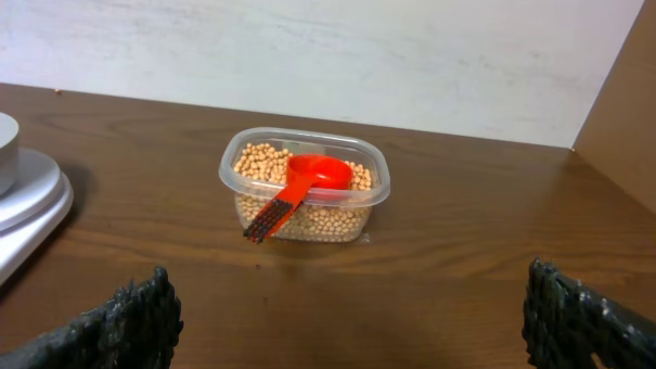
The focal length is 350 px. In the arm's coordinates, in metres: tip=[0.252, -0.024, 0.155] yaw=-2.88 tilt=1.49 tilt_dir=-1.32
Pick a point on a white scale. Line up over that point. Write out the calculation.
White scale: pixel (37, 201)
Spot straight below the gripper: below the image
Error right in the image ≈ -0.241 m
Error up in the image ≈ 0.173 m
Image right, in the arm's axes = (cos(yaw), sin(yaw)) = (cos(-2.88), sin(-2.88)) = (-0.966, -0.259)
Image up, in the arm's axes = (-sin(yaw), cos(yaw)) = (0.259, -0.966)
Move = error right · image right + error up · image up = -0.241 · (-0.966, -0.259) + 0.173 · (0.259, -0.966) = (0.278, -0.105) m
Goal = tip + move = (0.252, -0.024) + (0.278, -0.105) = (0.530, -0.129) m
Length of the move = √(0.278² + (-0.105)²) = 0.297 m
Lined up to begin with (within 0.02 m)? 0.297 ≥ 0.02, so no
